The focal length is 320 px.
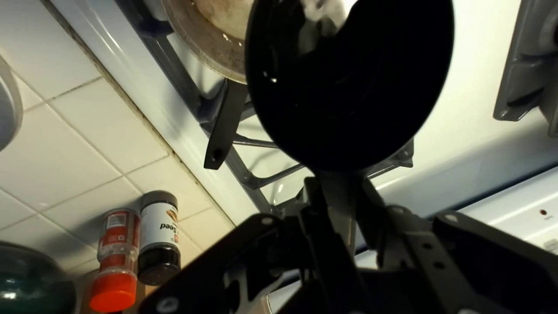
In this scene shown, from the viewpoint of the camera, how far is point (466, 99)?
0.47 m

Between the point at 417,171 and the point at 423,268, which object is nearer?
the point at 423,268

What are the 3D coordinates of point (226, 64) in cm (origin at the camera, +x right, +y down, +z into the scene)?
(-4.4, -7.5, 25.3)

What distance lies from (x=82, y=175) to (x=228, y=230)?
0.22 metres

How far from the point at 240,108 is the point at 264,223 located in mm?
186

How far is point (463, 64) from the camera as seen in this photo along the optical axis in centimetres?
43.0

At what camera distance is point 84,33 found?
27.4cm

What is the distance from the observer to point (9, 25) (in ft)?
0.83

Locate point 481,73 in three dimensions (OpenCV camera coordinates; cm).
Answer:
(27.9, -12.0, 44.8)

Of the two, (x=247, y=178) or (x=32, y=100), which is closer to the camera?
(x=32, y=100)

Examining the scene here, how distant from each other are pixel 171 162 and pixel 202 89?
0.330ft

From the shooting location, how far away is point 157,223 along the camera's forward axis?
0.37 meters

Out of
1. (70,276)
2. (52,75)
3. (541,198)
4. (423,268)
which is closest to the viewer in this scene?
(423,268)

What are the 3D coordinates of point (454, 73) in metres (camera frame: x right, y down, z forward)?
(0.235, -0.117, 0.436)

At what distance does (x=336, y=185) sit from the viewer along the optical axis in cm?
15.4

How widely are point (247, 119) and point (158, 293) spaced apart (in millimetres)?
327

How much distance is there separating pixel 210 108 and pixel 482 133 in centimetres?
44.2

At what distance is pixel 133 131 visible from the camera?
346 millimetres

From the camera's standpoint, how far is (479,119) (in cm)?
50.0

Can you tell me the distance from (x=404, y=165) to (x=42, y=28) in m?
0.49

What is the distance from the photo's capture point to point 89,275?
478 mm

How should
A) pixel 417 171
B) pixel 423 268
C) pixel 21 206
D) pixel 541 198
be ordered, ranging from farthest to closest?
pixel 417 171 > pixel 541 198 > pixel 21 206 > pixel 423 268
